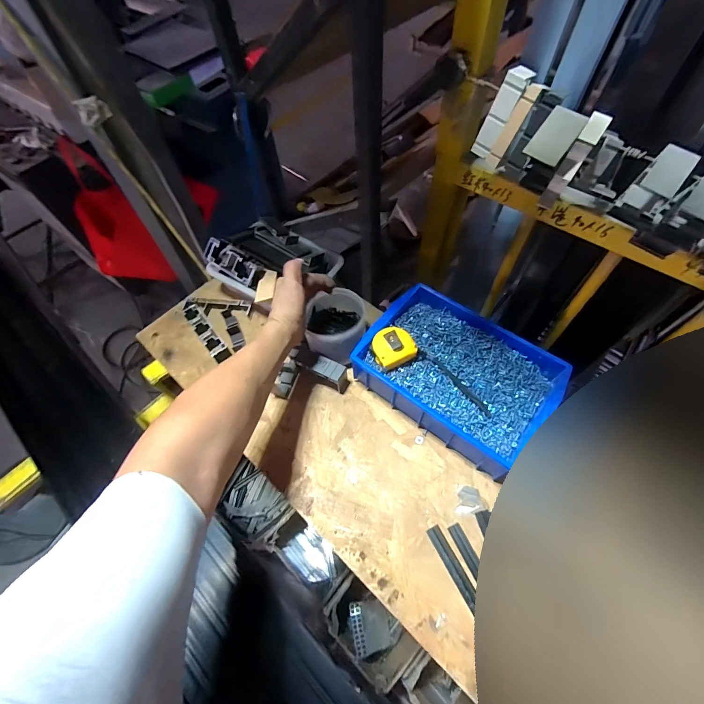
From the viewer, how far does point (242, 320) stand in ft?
2.372

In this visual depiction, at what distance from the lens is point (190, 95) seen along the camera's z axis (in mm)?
1053

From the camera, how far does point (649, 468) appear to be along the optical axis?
0.650m

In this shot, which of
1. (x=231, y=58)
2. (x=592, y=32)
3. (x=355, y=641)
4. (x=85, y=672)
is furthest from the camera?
(x=355, y=641)

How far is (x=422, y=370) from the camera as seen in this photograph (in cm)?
56.5

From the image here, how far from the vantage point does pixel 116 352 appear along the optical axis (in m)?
1.906

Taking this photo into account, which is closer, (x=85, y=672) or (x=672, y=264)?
(x=85, y=672)

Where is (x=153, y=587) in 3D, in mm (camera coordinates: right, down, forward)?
(-125, 149, 218)

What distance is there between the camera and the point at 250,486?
110.5 cm

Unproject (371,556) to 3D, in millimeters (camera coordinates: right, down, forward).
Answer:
(28, 291, 491)

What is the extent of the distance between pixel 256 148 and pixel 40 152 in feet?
3.697

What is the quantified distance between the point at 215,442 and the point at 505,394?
1.435 ft

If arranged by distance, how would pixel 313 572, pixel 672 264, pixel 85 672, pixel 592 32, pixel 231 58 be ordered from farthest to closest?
pixel 313 572 > pixel 231 58 > pixel 672 264 > pixel 592 32 > pixel 85 672

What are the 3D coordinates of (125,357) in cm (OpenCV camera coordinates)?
(-118.0, 3.1, 179.5)

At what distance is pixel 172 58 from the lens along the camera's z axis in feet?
4.050

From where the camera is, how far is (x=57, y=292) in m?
2.112

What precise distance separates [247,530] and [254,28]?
118.1cm

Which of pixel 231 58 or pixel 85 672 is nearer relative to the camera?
pixel 85 672

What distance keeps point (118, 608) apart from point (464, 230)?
2.675 feet

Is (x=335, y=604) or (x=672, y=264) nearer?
(x=672, y=264)

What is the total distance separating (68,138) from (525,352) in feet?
4.829

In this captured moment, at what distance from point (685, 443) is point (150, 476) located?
832 mm

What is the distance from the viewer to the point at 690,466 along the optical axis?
60.0cm
